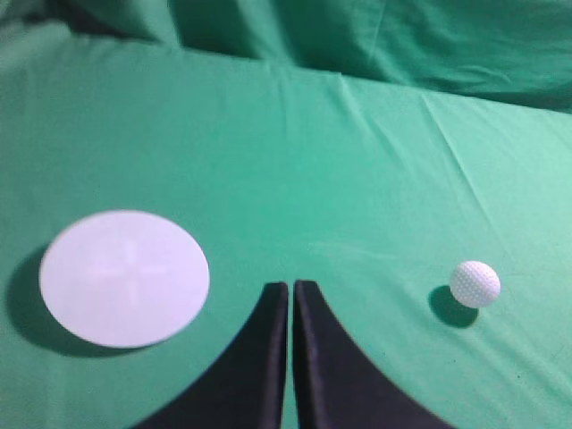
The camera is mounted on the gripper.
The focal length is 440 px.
Operator: With sorted(objs, key=lambda o: o.x), would the white dimpled ball appear after or before a detection at the image's centre column? Format: JSON
Robot: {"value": "after"}
Operator: From the camera's view, which side of the gripper is the white dimpled ball on, right or left? Format: JSON
Robot: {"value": "right"}
